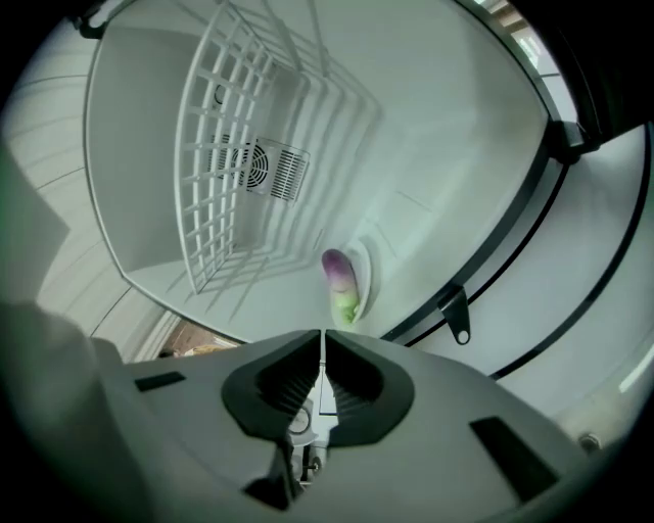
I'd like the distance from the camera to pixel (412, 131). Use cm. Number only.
19.5
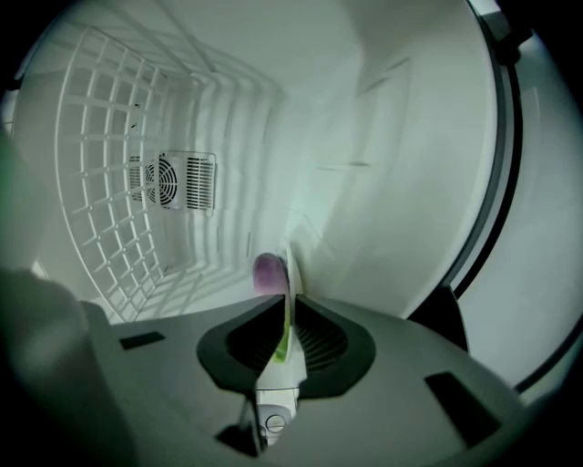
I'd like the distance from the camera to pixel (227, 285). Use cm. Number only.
24.9
